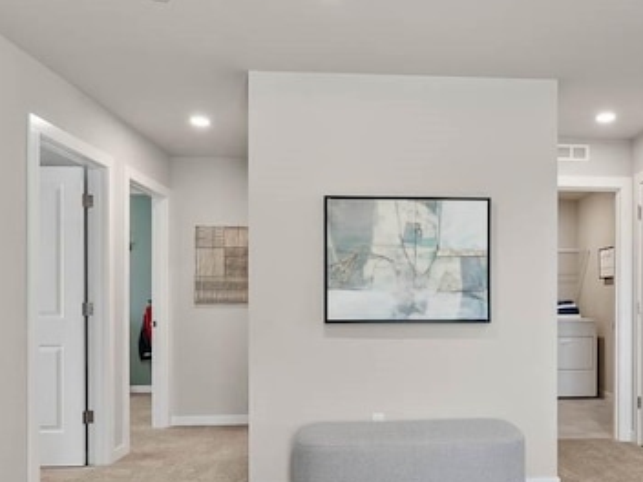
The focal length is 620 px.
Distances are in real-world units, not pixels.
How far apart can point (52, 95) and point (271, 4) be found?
1613 mm

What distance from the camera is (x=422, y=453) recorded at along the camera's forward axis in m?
2.97

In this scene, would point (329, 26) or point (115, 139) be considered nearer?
point (329, 26)

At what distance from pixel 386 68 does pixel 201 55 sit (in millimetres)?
981

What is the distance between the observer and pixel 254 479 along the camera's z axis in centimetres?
343

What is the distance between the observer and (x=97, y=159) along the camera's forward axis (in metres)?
4.32

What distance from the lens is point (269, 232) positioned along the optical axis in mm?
3545

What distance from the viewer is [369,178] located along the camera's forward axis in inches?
140

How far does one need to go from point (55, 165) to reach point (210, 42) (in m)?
1.78

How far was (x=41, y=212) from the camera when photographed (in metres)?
4.48

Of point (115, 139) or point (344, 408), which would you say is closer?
point (344, 408)

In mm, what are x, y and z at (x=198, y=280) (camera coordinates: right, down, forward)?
(-1092, 371, 5807)

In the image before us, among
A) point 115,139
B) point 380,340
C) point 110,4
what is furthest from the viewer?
point 115,139

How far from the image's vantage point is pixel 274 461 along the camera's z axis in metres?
3.43

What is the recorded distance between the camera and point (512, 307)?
3.47 metres

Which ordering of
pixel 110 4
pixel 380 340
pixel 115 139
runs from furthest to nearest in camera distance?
pixel 115 139 > pixel 380 340 > pixel 110 4

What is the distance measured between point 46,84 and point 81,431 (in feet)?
7.38

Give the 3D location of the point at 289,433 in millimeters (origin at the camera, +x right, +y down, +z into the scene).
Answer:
(-173, 1082, 3439)

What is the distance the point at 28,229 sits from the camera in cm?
348

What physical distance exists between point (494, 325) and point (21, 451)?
260 cm

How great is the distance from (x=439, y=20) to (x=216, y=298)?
357 centimetres

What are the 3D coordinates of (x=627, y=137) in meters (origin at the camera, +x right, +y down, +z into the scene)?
(2.42, -0.82, 4.73)
